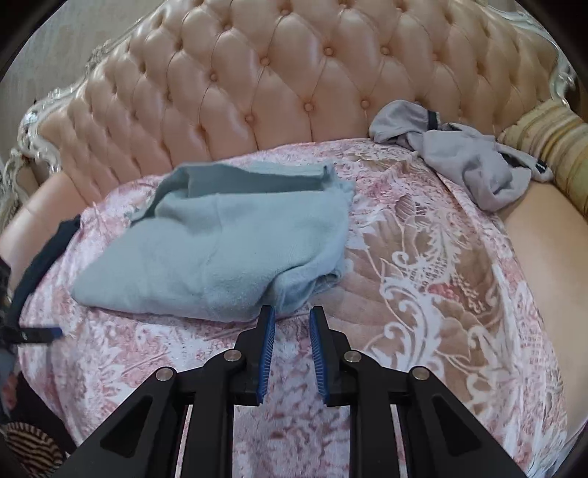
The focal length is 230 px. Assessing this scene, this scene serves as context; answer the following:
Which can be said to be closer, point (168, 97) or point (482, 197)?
point (482, 197)

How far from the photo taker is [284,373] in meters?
0.118

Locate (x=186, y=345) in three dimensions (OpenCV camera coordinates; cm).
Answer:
(-7.4, 6.6, 13.8)

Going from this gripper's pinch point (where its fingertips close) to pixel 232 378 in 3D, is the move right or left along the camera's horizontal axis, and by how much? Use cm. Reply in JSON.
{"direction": "left", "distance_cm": 2.2}

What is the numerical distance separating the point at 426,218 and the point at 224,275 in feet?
0.622

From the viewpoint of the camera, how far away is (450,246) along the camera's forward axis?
16.6 cm

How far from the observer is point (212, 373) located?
66mm

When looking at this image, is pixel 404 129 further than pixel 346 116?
No

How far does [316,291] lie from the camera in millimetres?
151

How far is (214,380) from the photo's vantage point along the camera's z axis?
0.207 feet

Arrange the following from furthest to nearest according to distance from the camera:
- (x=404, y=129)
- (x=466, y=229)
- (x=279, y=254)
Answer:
1. (x=404, y=129)
2. (x=466, y=229)
3. (x=279, y=254)

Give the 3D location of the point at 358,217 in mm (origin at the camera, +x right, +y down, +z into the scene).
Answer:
(61, -31, 200)

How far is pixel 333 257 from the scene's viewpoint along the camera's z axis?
0.141 m

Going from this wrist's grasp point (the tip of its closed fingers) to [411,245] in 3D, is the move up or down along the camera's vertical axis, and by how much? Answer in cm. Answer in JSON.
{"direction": "up", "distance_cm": 4.2}

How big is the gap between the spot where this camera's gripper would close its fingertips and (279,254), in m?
0.038

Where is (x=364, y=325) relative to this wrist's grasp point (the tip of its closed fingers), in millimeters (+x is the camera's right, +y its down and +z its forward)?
(43, 9, 1)

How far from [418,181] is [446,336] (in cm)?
21.6

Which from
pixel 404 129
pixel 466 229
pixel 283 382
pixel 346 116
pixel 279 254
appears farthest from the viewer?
pixel 346 116

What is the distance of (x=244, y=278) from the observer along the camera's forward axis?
133 mm

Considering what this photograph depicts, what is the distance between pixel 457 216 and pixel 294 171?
0.600 ft

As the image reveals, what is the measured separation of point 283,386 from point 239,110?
0.529 meters

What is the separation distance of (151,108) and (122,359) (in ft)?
1.936

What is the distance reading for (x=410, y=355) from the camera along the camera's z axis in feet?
0.362

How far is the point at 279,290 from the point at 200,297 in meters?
0.054

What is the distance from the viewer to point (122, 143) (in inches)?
18.97

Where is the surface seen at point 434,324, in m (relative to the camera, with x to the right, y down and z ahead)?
(0.091, 0.046, 0.120)

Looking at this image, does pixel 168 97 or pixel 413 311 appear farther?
pixel 168 97
